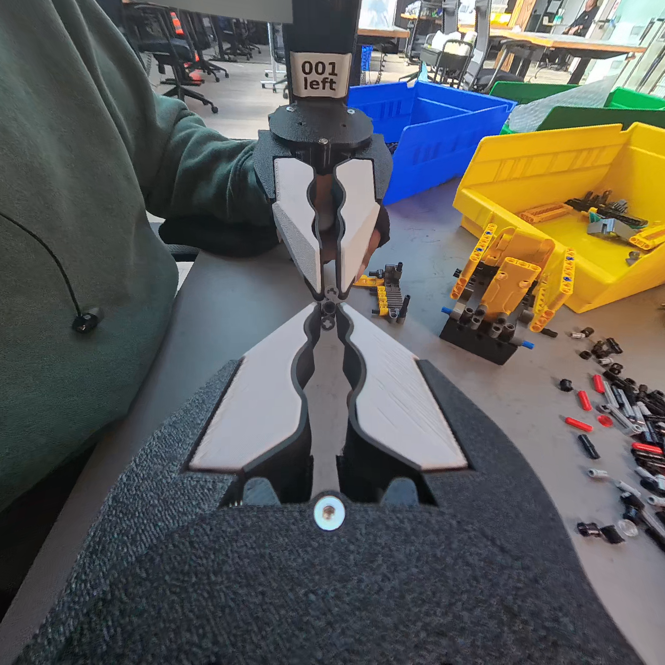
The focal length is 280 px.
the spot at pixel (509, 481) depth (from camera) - 6.1 cm
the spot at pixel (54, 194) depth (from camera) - 17.2 cm
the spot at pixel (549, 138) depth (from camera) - 35.3 cm
